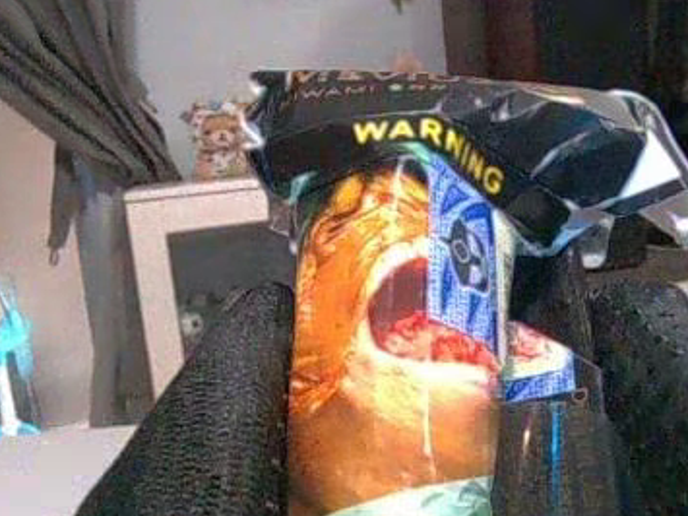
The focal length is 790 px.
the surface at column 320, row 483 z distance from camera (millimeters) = 72
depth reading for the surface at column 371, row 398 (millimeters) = 74
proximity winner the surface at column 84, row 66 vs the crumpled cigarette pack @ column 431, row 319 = crumpled cigarette pack @ column 431, row 319
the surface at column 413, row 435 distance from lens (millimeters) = 73
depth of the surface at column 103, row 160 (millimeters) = 1321
